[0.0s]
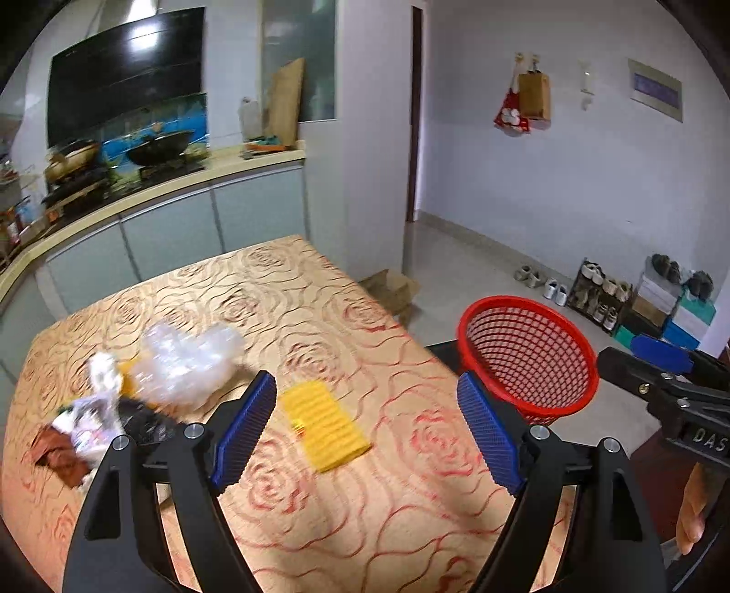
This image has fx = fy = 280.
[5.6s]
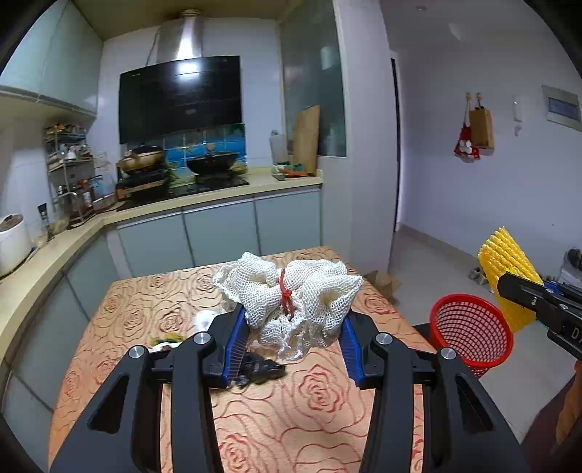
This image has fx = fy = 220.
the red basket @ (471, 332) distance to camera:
36.8 centimeters.
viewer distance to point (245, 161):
152.4 centimeters.
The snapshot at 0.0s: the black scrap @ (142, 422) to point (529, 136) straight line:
212.5 centimeters.
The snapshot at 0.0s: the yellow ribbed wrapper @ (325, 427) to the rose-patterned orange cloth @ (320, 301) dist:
18.6 centimeters.
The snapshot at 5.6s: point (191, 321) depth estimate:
37.7 centimeters.
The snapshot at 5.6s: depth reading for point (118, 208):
94.6 centimeters.
